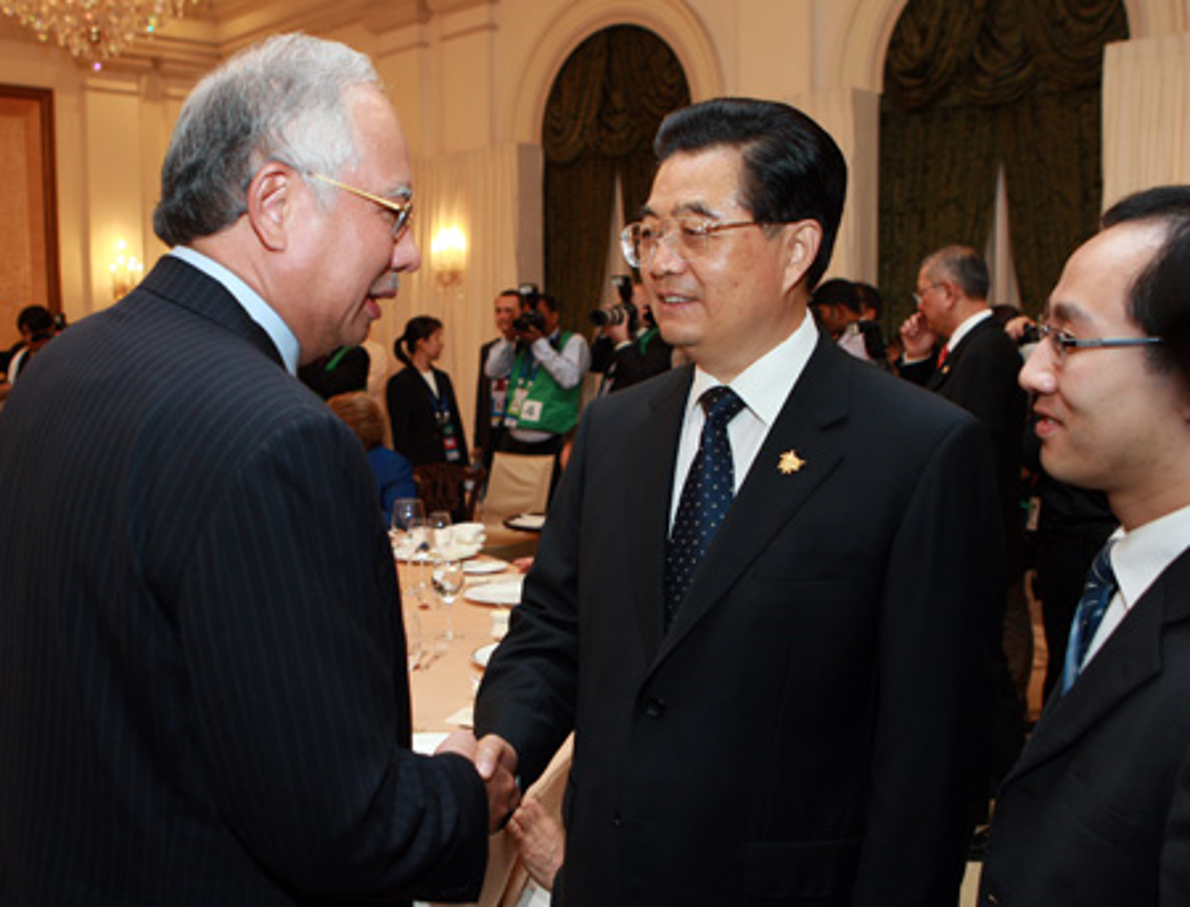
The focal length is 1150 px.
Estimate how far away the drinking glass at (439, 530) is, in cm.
319.1
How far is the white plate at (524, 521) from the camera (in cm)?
463.1
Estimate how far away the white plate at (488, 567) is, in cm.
386.5
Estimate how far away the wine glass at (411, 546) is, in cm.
331.2
